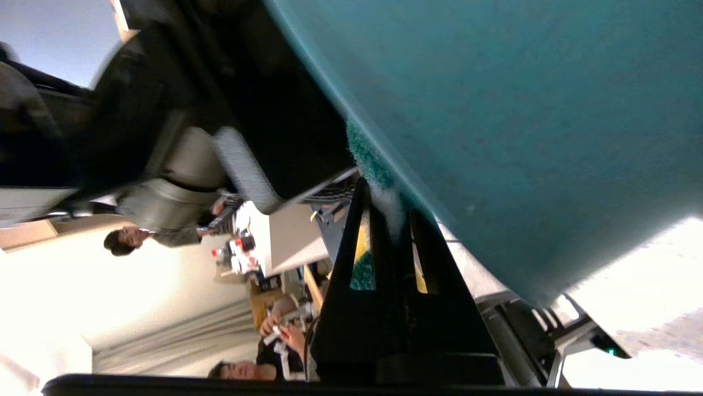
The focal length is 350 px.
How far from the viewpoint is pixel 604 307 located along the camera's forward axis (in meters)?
0.229

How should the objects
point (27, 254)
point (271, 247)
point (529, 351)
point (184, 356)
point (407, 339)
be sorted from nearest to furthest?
point (407, 339) → point (529, 351) → point (271, 247) → point (27, 254) → point (184, 356)

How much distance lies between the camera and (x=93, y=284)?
3254 millimetres

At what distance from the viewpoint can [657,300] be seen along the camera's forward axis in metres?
0.198

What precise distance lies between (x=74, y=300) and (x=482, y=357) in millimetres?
4194

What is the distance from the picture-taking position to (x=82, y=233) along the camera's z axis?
300.9 centimetres

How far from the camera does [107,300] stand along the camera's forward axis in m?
3.390

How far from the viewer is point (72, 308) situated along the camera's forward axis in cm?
327.3

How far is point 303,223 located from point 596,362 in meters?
1.188

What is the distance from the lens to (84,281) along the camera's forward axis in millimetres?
3202

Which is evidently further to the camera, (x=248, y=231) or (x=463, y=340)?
(x=248, y=231)

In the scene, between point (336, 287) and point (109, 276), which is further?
point (109, 276)

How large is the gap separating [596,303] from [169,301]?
4147 mm

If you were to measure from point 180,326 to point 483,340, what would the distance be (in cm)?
450.2

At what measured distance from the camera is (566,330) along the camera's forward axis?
788mm

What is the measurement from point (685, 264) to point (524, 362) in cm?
40.6

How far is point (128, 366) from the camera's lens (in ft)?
11.796

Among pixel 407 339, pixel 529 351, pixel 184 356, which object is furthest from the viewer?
pixel 184 356

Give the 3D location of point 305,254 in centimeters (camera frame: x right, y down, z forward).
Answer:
(-23.1, 26.8, 174.2)

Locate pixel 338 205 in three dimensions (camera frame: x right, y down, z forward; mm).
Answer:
(-22, 10, 548)

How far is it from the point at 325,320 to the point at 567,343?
92.2 centimetres

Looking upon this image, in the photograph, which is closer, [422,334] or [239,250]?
[422,334]

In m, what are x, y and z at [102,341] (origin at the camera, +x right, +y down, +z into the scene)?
(-2.544, 1.440, 3.575)
